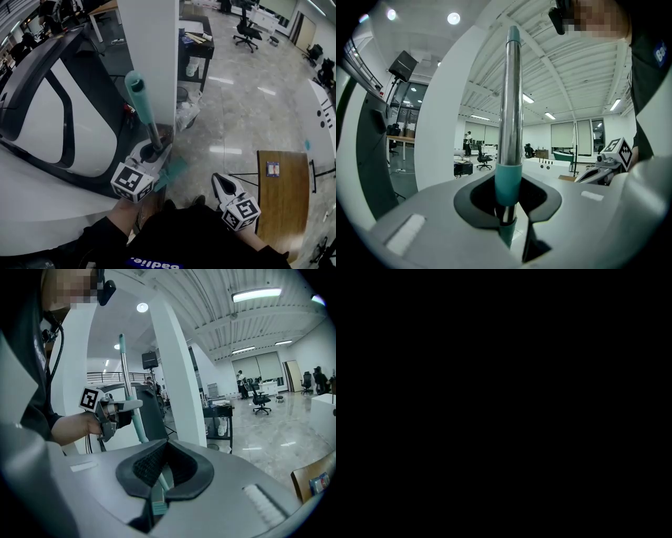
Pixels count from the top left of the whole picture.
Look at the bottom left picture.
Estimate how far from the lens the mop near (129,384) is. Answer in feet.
Approx. 0.8 ft
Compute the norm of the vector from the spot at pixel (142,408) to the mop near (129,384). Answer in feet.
Approx. 1.8 ft
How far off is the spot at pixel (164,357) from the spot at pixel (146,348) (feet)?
Approx. 22.1 ft
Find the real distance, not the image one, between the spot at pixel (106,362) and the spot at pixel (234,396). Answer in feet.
Approx. 31.2 ft
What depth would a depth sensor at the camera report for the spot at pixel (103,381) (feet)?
Approx. 15.4 ft
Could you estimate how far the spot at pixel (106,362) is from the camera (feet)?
Approx. 16.0 ft
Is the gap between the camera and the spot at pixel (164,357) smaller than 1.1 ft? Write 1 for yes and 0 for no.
0
